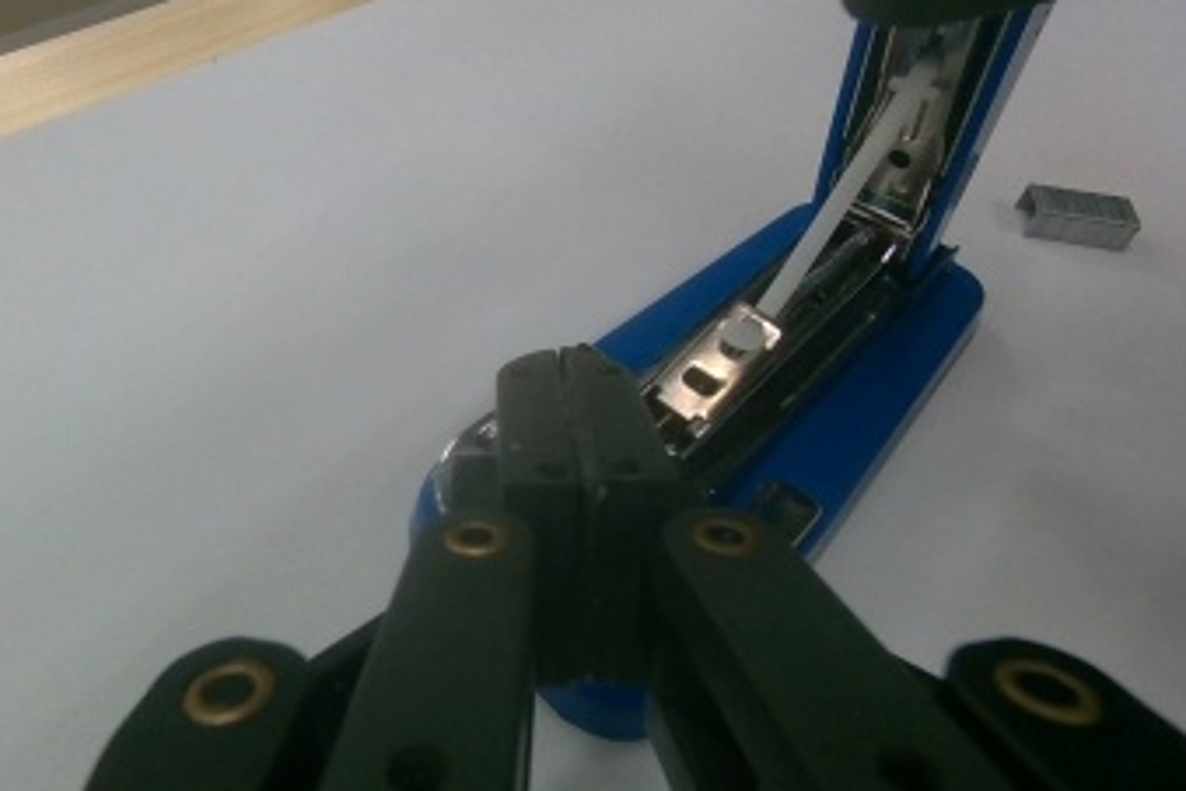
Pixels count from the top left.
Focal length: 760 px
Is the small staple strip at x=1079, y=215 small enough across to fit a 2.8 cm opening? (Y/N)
Y
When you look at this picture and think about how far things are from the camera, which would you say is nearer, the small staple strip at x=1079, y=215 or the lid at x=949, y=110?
the lid
